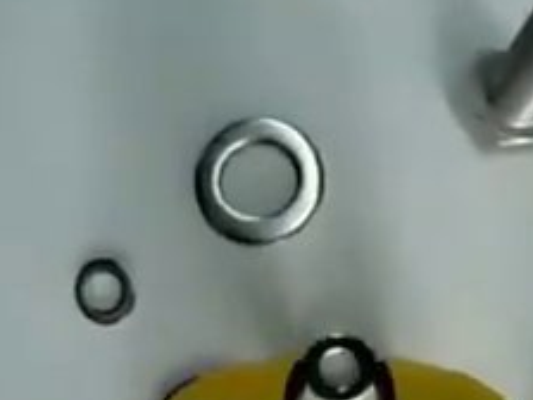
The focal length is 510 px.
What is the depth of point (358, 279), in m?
0.129
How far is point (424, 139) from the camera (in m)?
0.142
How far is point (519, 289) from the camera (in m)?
0.127
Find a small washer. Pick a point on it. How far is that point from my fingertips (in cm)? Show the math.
Where the fingertips would meet: pixel (333, 373), depth: about 12.5 cm
Small washer: pixel (253, 132), depth: about 14.3 cm
Forward = object depth - fingertip depth = 14.3 - 12.5 = 1.8 cm
Right of the fingertips: about -2.2 cm
Down from the fingertips: about -6.5 cm
Straight-line distance = sqrt(forward^2 + right^2 + down^2) = sqrt(1.8^2 + (-2.2)^2 + (-6.5)^2) = 7.1 cm
